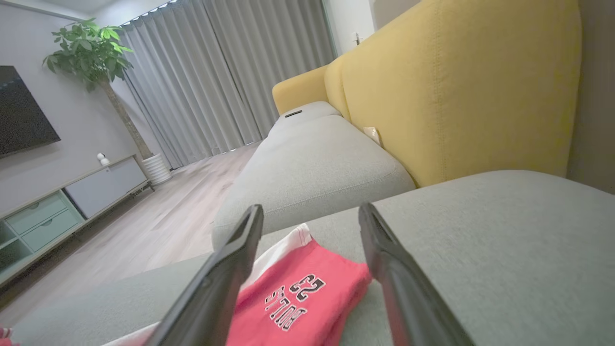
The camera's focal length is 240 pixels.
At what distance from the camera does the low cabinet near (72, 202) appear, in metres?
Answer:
1.900
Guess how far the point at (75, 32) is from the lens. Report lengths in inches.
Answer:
92.7
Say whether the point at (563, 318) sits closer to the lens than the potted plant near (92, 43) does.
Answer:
Yes
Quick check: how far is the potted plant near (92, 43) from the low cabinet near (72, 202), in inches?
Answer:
70.3
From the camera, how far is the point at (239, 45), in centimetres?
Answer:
317.5
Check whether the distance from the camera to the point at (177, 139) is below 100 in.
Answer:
No
